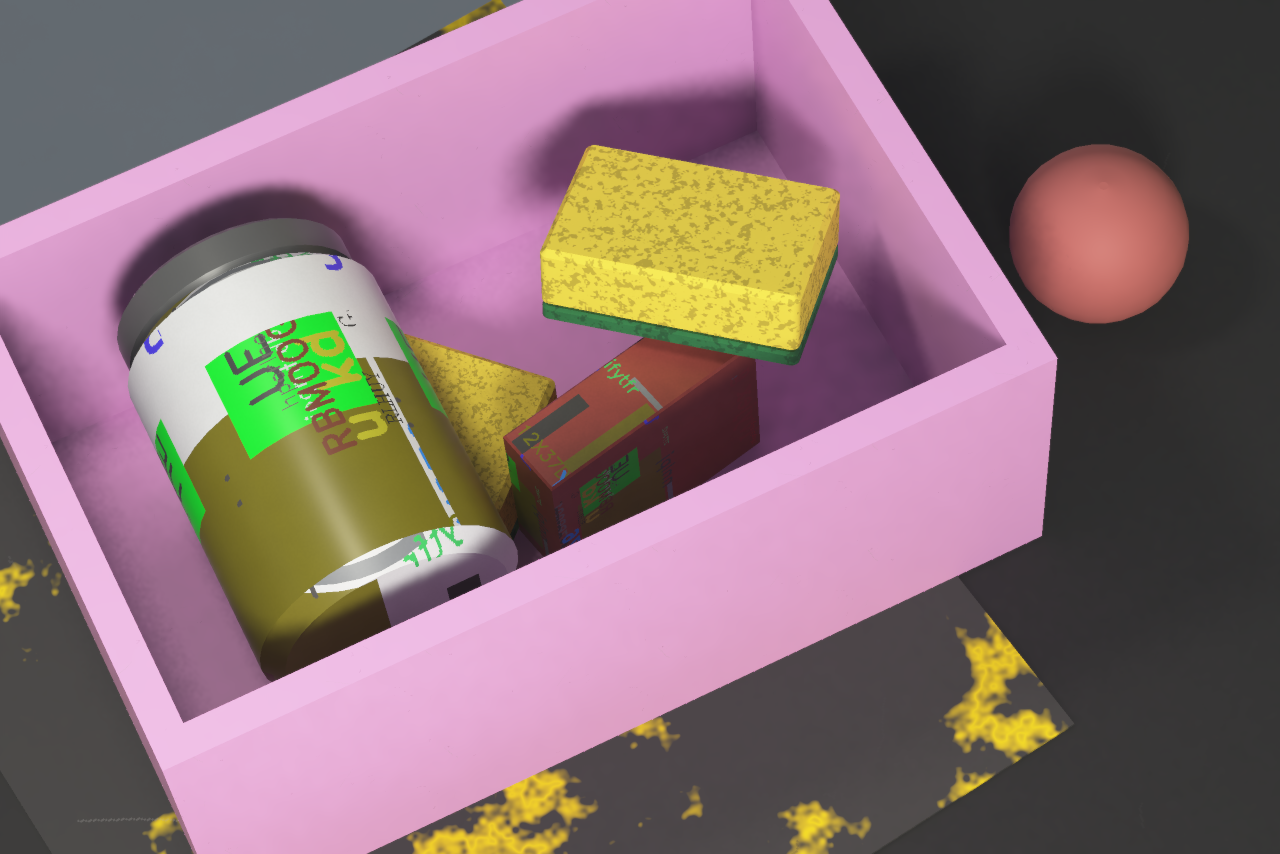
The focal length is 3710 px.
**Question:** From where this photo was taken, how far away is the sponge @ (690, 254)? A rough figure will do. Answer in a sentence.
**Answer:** Looking through the camera, the sponge @ (690, 254) is about 1187 mm away.

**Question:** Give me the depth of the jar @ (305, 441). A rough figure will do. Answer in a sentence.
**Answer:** The photo places the jar @ (305, 441) at a depth of 1140 mm.

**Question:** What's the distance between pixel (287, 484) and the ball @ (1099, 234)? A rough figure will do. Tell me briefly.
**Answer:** Pixel (287, 484) and the ball @ (1099, 234) are 292 mm apart.

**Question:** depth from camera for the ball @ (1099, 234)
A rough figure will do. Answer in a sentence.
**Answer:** Along the camera's viewing axis, the ball @ (1099, 234) is 1237 mm out.

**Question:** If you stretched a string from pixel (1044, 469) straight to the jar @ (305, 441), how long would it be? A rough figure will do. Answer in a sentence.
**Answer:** The actual distance between pixel (1044, 469) and the jar @ (305, 441) is close to 243 mm.

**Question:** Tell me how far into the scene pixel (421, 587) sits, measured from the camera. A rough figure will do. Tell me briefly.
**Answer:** The distance from the camera to pixel (421, 587) is 1144 mm.

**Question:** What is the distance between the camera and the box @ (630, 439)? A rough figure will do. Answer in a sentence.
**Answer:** Relative to the camera, the box @ (630, 439) sits at a depth of 1197 mm.

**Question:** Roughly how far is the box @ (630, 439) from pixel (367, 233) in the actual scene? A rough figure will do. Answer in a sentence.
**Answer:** The 3D distance between the box @ (630, 439) and pixel (367, 233) comes to 133 mm.

